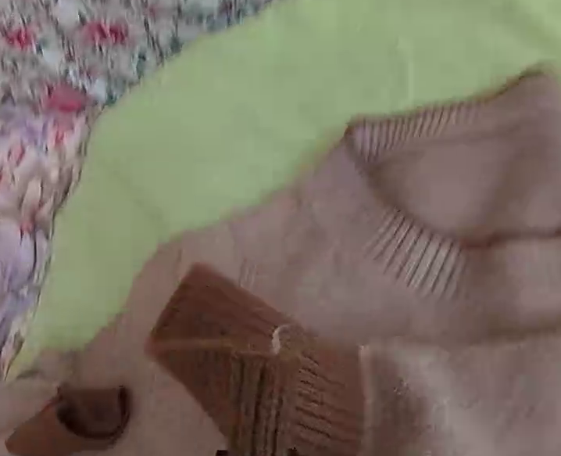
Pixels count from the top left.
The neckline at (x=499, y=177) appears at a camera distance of 18 centimetres.
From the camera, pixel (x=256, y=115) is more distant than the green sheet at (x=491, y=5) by 9 centimetres.
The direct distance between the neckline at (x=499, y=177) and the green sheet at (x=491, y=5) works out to 12 centimetres.
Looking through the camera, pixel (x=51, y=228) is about 51 centimetres away.
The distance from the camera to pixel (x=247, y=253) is 25 centimetres.
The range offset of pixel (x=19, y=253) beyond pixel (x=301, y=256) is 27 centimetres.
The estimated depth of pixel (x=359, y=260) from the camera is 20 centimetres.
